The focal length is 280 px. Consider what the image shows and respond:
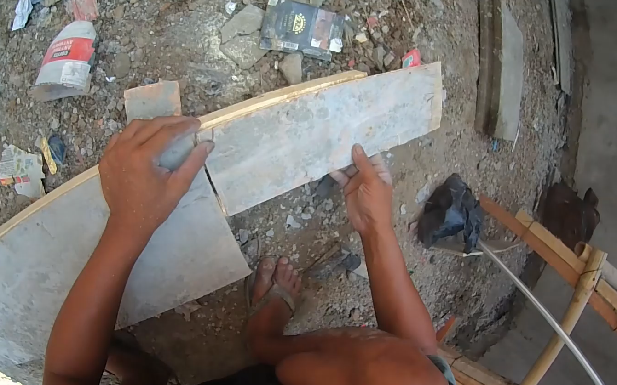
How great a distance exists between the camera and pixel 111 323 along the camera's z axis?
0.825 ft

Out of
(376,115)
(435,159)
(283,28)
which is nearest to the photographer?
(283,28)

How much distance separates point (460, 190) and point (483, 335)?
137.4 centimetres

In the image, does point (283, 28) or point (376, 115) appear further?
point (376, 115)

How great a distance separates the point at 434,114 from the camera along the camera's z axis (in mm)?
455

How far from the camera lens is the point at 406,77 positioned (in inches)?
15.41

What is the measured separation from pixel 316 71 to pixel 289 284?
386mm

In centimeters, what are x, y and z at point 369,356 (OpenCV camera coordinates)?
(5.4, 14.5, 21.6)

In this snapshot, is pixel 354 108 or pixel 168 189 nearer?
pixel 168 189

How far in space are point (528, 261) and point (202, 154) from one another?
1.968 m

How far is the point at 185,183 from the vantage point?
0.284m

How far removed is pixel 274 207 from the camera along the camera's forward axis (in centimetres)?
48.4

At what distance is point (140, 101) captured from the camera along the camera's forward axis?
29.6 cm

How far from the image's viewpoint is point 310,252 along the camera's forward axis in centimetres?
55.4

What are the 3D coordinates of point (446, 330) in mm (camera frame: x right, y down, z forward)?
(576, 570, 971)

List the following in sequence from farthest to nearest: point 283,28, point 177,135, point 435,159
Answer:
point 435,159, point 283,28, point 177,135

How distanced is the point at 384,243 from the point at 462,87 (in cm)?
51.1

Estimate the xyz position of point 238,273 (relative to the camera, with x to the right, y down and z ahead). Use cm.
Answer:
(-10.7, 12.4, 41.5)

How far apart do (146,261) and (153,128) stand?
0.192 meters

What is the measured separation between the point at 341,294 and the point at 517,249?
116.4 centimetres

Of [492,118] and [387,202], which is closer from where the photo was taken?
[387,202]

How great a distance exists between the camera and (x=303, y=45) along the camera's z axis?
1.259 ft

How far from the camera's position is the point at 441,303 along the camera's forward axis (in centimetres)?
89.2
